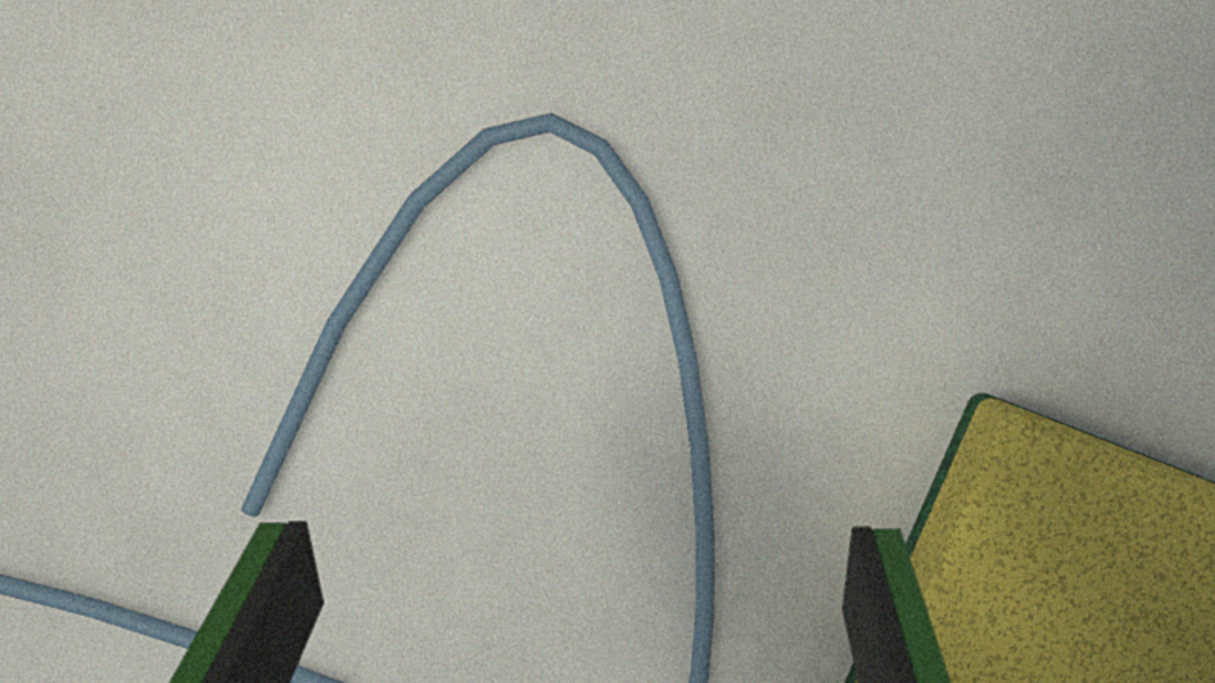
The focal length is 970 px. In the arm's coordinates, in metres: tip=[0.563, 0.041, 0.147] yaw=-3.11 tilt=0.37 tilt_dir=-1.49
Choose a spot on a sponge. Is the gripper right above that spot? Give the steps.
Sponge: at (1088, 559)
Going straight down, the gripper lands at: (628, 389)
Offset right in the picture ≈ 0.098 m
Offset up in the picture ≈ -0.031 m
Picture right, in the arm's axes = (cos(yaw), sin(yaw)) = (cos(-3.11), sin(-3.11)) = (-1.000, -0.032)
Picture up, in the arm's axes = (-sin(yaw), cos(yaw)) = (0.032, -1.000)
Move = offset right · picture right + offset up · picture up = 0.098 · (-1.000, -0.032) + (-0.031) · (0.032, -1.000) = (-0.099, 0.028) m
Target = tip + move = (0.563, 0.041) + (-0.099, 0.028) = (0.464, 0.069) m
Length of the move = √((-0.099)² + 0.028²) = 0.103 m
Lined up (within 0.02 m)? 0.103 ≥ 0.02, so no
